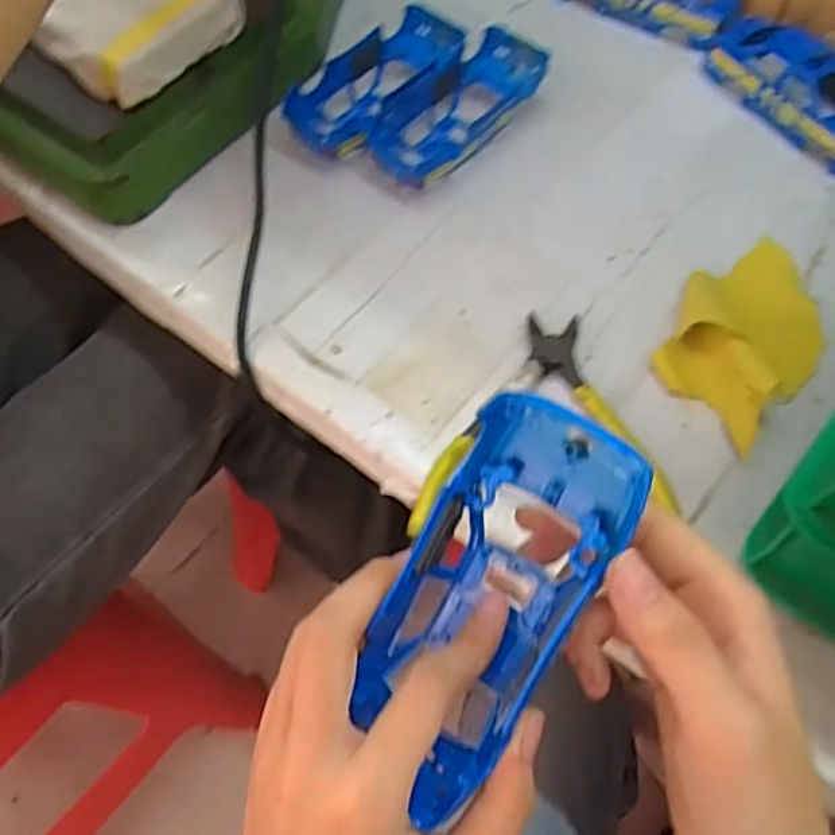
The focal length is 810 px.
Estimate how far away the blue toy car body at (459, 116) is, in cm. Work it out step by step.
Endpoints: (382, 170), (537, 46)
Actual size ≈ 12.6 cm
Size in pixels = √((537 − 382)² + (170 − 46)²) = 198 px
Depth = focal length × actual size / size in pixels = 810 × 12.6 / 198 = 51.5 cm
